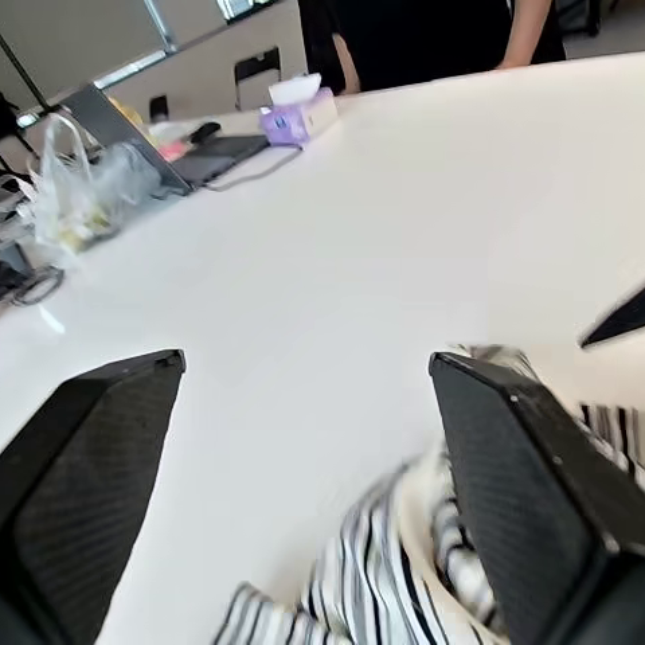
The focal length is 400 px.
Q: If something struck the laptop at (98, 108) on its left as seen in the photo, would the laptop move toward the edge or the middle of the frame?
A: The middle
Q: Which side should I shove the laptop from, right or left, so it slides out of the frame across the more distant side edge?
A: Left
